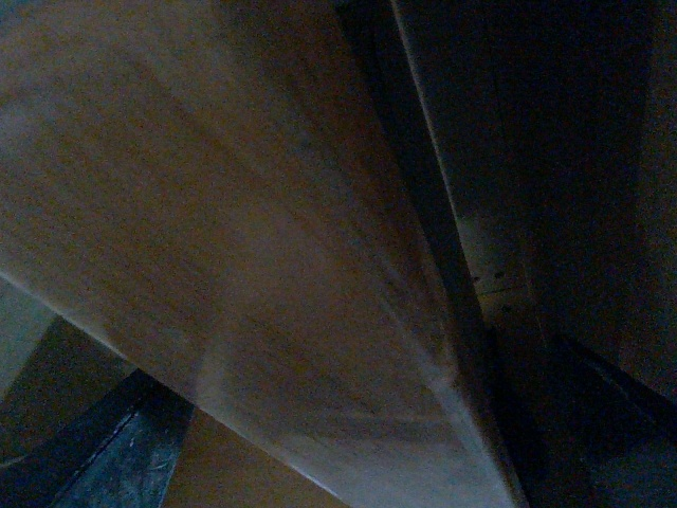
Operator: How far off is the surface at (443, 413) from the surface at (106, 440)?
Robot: I'd say 57 mm.
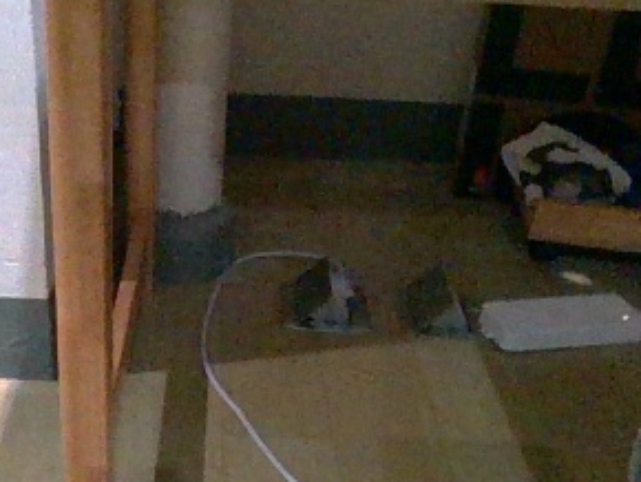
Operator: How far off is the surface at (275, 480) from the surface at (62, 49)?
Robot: I'd say 483 mm.
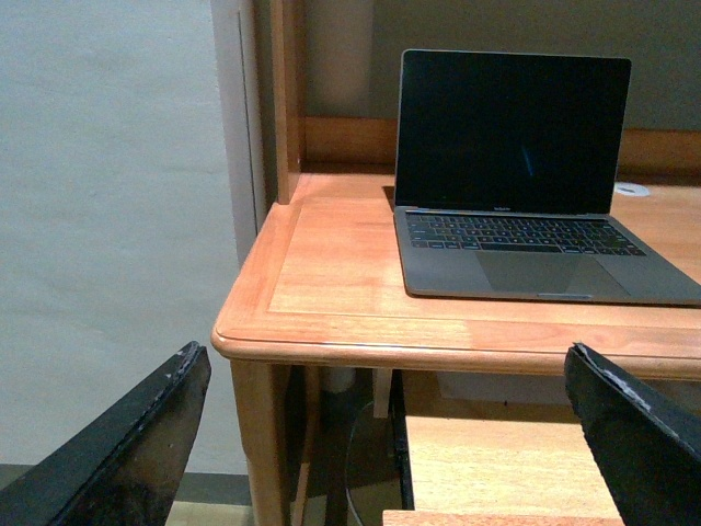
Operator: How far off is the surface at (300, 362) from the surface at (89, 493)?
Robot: I'd say 301 mm.
